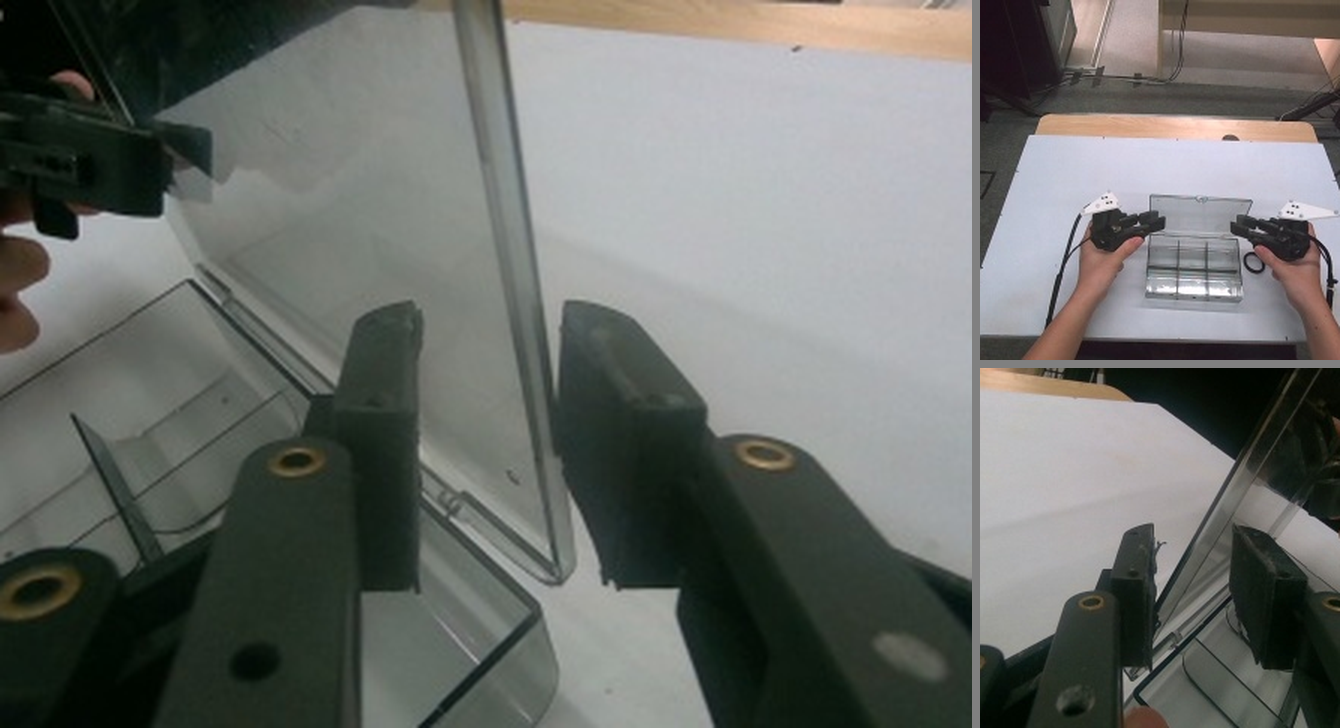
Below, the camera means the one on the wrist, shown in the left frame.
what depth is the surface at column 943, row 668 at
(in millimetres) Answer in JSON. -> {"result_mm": 48}
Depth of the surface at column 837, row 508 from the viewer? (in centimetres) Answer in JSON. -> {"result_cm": 6.4}
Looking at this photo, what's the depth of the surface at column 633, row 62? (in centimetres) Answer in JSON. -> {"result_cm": 38.2}
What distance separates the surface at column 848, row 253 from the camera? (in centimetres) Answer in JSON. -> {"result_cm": 23.8}
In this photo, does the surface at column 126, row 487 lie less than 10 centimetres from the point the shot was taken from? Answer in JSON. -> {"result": false}
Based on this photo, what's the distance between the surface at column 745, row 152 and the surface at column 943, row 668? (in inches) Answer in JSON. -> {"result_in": 11.1}
